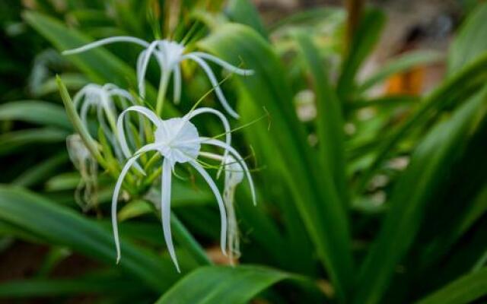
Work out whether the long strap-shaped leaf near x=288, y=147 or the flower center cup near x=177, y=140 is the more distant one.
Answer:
the long strap-shaped leaf
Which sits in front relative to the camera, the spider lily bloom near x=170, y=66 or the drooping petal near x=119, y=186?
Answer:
the drooping petal
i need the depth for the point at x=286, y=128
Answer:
approximately 90.8 cm
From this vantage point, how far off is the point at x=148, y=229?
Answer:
approximately 112.1 cm
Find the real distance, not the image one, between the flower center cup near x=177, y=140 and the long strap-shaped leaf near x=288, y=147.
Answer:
approximately 33.7 cm
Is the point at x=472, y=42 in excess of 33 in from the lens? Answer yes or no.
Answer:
yes
